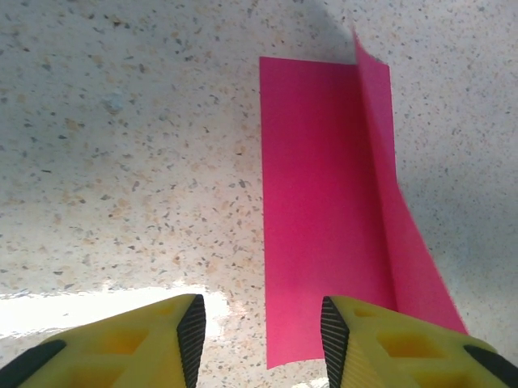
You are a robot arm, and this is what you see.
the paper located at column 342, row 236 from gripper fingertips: 12.7 centimeters.
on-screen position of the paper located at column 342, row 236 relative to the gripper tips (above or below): Above.
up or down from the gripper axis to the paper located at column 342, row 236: Down.
